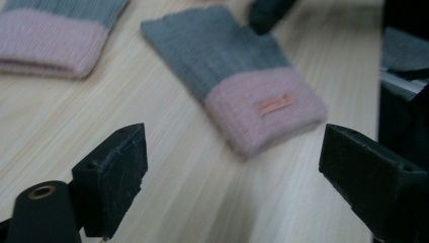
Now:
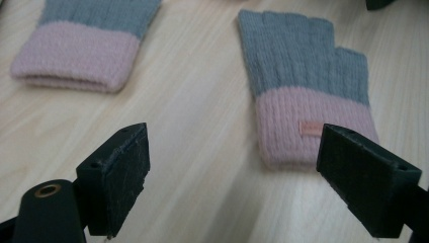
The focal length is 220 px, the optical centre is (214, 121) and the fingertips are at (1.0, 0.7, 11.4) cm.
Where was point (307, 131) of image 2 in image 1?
[264, 110]
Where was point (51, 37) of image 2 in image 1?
[14, 24]
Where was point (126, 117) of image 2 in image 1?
[93, 102]
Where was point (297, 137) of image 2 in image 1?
[260, 119]
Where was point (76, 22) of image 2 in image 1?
[42, 10]
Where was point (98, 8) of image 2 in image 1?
out of view
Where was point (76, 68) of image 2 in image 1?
[40, 52]
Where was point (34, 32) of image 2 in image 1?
out of view
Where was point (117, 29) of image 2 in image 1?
[85, 18]
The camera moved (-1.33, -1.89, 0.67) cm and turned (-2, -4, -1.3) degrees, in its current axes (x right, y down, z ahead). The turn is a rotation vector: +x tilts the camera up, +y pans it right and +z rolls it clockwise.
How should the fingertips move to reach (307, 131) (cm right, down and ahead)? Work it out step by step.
In image 1: (264, 110)
Lens distortion: small
With the camera's turn undone = (264, 110) rotated by (2, 4, 1.3) degrees = (281, 103)
Disparity in y = 103 − 131 = -28 px
Pixels from centre = 103 − 121 = -18 px
Depth = (focal length × move down − pixels from centre × move ahead) ÷ disparity = (220 × (-1.89) − (-18) × 0.67) ÷ (-28) = (-415.8 − (-12.06)) ÷ (-28) = -403.74 ÷ (-28) = 14.4 cm
Right of the camera = (x − centre x) × depth ÷ focal length = (307 − 214) × 14.4 ÷ 220 = 6.1 cm
Down from the camera = (y − centre y) × depth ÷ focal length = (131 − 121) × 14.4 ÷ 220 = 0.7 cm
Offset = (right, down, depth) − fingertips = (6.1, 0.7, 14.4) − (1.0, 0.7, 11.4) = (5.1, 0.0, 3.0) cm
Is that point where the fingertips would close? no
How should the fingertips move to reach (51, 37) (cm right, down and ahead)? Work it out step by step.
In image 1: (14, 24)
Lens distortion: small
With the camera's turn undone = (14, 24) rotated by (2, 4, 1.3) degrees = (40, 16)
Disparity in y = 16 − 37 = -21 px
Pixels from centre = 16 − 121 = -105 px
Depth = (focal length × move down − pixels from centre × move ahead) ÷ disparity = (220 × (-1.89) − (-105) × 0.67) ÷ (-21) = (-415.8 − (-70.35)) ÷ (-21) = -345.45 ÷ (-21) = 16.4 cm
Right of the camera ≈ -12.3 cm
Down from the camera ≈ -6.3 cm
Offset = (right, down, depth) − fingertips = (-12.3, -6.3, 16.4) − (1.0, 0.7, 11.4) = (-13.3, -7.0, 5.0) cm
Is that point where the fingertips would close? no
